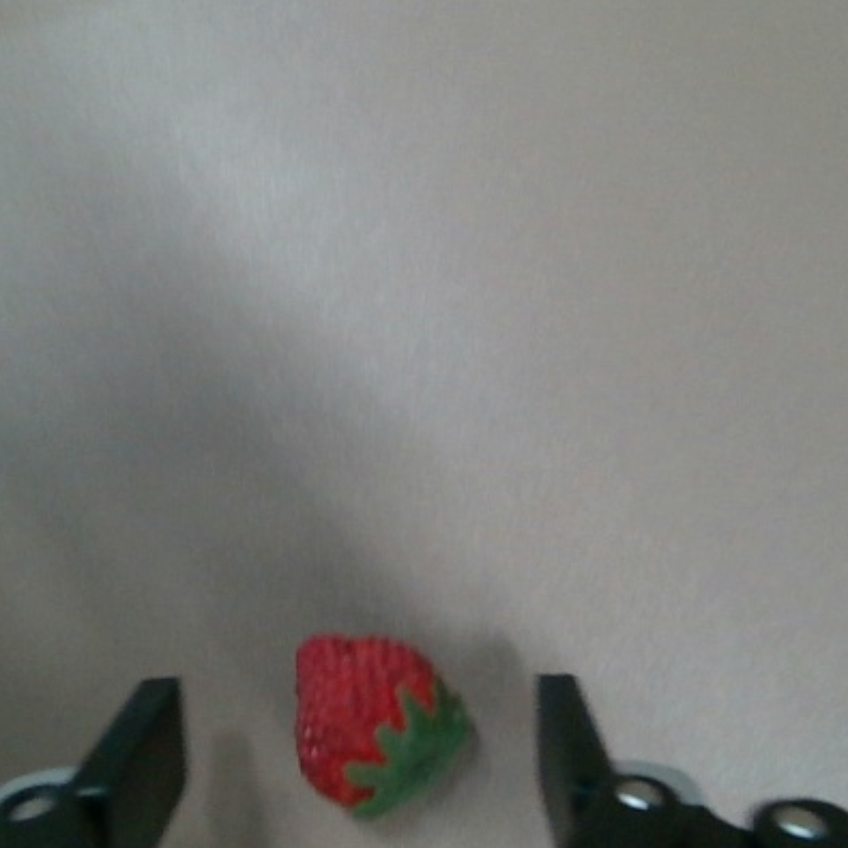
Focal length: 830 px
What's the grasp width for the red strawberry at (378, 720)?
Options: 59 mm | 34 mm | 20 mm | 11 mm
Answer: 34 mm
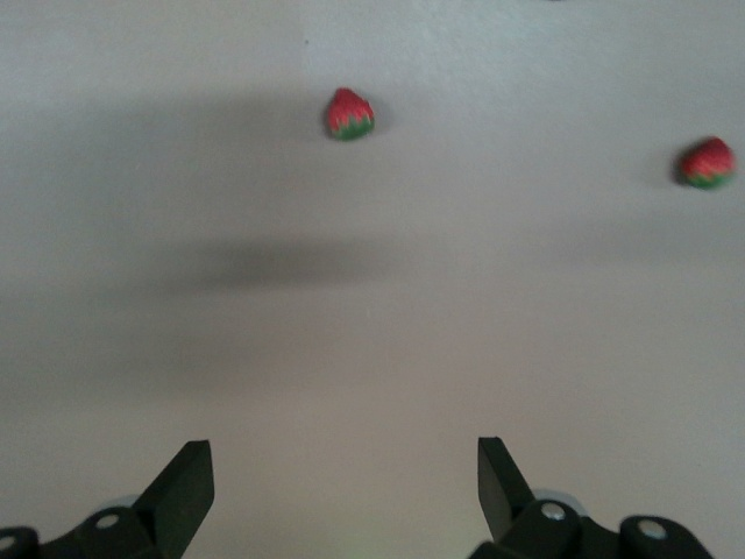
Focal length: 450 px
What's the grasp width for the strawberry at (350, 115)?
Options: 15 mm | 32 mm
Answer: 32 mm
